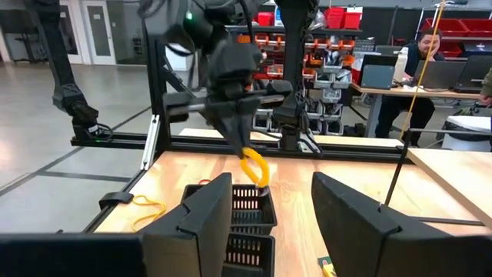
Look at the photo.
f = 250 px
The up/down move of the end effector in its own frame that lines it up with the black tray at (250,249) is 22 cm down.
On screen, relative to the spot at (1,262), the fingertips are higher.
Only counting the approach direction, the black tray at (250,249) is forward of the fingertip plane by 18 cm.
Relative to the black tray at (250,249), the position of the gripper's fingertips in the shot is higher.
